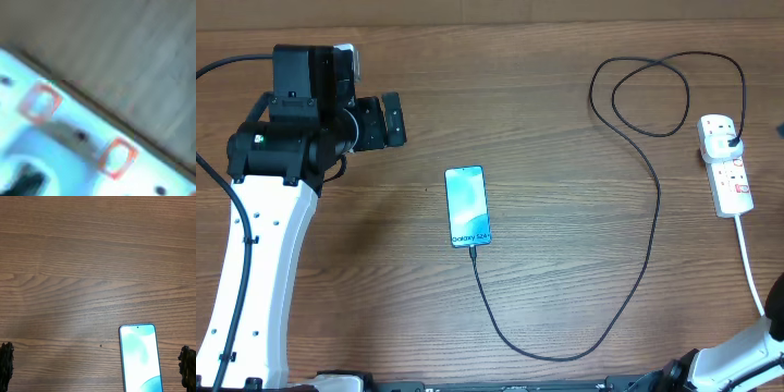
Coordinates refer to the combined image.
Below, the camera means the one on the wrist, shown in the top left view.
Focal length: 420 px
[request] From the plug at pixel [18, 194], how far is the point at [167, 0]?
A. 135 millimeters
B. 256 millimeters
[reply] A. 135 millimeters
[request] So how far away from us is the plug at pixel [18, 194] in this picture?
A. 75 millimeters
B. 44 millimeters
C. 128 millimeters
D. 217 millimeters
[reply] D. 217 millimeters
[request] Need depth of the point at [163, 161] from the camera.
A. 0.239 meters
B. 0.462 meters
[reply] A. 0.239 meters
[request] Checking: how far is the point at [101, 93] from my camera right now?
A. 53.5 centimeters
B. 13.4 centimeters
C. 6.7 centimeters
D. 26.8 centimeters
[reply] D. 26.8 centimeters
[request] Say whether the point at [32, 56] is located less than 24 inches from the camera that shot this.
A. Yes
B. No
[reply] A. Yes
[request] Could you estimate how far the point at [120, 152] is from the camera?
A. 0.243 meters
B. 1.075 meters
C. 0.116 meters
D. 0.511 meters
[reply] A. 0.243 meters
